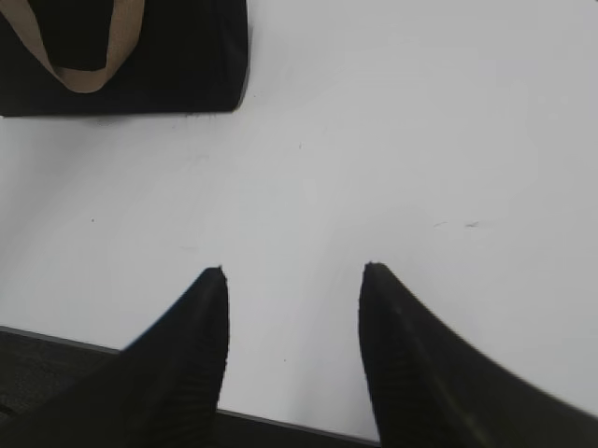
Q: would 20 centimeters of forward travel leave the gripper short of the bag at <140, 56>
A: Yes.
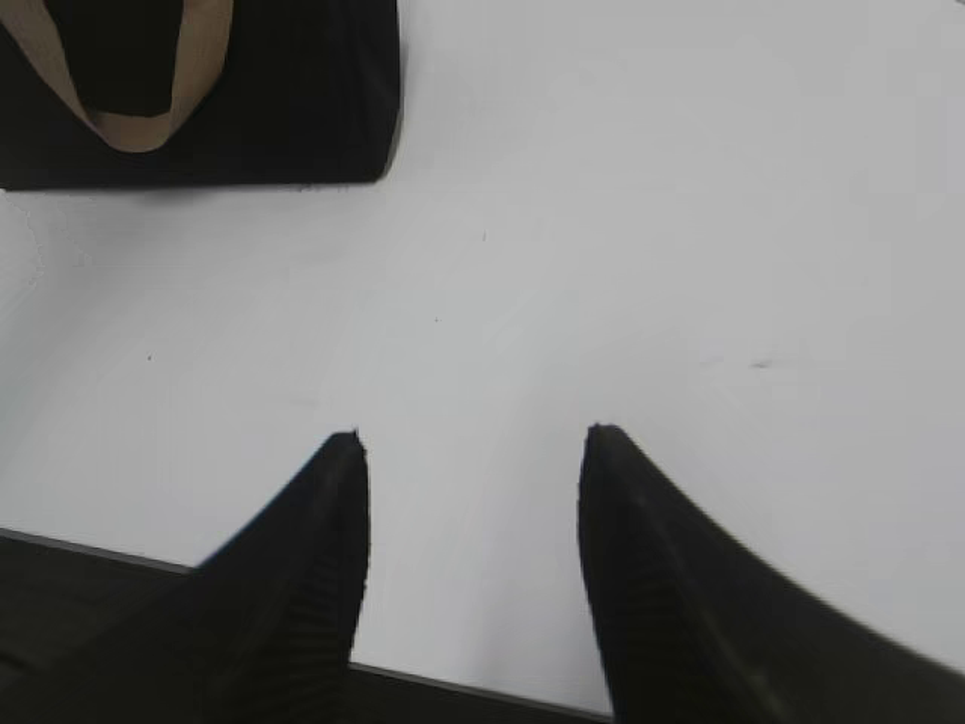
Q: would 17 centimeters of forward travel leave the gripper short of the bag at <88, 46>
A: Yes.
